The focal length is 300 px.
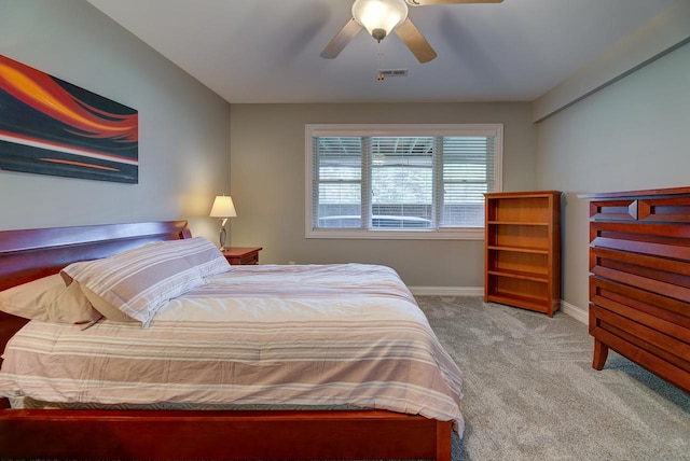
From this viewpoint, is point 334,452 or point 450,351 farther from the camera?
point 450,351

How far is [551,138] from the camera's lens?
11.8 feet

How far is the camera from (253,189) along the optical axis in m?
4.02

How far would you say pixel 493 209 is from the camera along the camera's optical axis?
12.4 ft

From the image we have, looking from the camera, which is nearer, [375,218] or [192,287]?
[192,287]

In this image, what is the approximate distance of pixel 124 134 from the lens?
2256mm

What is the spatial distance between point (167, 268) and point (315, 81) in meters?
2.48

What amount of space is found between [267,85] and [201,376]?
3.08 meters

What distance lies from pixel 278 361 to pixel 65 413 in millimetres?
943

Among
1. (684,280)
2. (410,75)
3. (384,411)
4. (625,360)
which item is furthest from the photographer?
(410,75)

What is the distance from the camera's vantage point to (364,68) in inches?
116

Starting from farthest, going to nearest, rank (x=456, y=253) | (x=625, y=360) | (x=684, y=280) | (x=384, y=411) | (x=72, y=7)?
(x=456, y=253) → (x=625, y=360) → (x=72, y=7) → (x=684, y=280) → (x=384, y=411)

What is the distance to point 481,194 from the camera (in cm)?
395

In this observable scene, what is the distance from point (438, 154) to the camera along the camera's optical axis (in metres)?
3.94

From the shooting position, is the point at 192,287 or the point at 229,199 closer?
the point at 192,287

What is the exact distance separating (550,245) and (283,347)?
314cm

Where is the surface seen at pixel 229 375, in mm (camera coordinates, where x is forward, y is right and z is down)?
(1275, -490, 612)

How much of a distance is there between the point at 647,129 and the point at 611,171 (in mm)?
431

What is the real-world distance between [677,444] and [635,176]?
6.44 ft

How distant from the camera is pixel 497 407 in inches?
69.0

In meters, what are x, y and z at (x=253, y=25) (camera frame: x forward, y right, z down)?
(2.29, -0.69, -1.55)

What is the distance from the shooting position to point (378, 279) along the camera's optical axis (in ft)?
6.79

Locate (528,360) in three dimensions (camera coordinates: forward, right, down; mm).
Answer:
(2295, 1397, 987)
